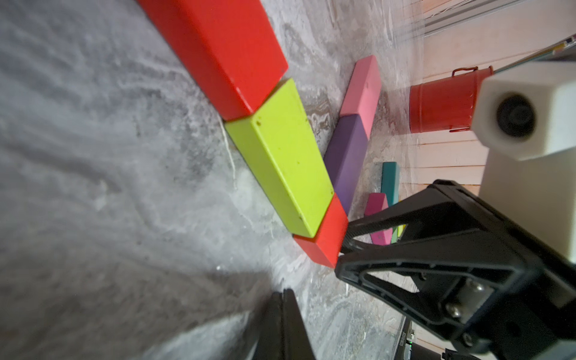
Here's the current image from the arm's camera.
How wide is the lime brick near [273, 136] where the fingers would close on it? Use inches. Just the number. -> 1.2
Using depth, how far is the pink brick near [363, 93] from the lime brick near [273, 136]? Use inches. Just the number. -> 4.2
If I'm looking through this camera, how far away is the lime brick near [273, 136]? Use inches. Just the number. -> 2.8
